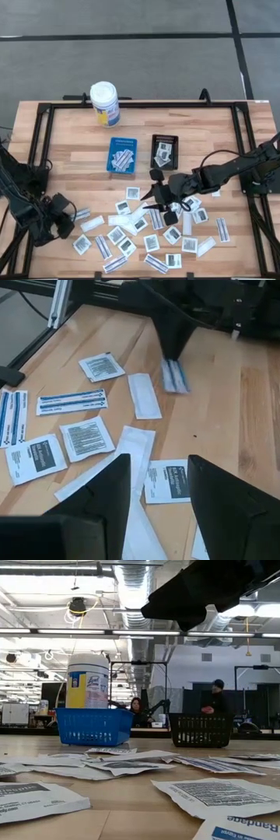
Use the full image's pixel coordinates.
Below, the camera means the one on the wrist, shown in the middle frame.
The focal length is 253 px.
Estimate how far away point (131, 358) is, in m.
0.403
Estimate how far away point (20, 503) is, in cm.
23.8
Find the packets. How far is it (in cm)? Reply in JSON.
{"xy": [87, 438], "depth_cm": 29.4}
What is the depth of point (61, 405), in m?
0.327
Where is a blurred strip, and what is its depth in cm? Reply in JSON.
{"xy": [174, 378], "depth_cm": 37.7}
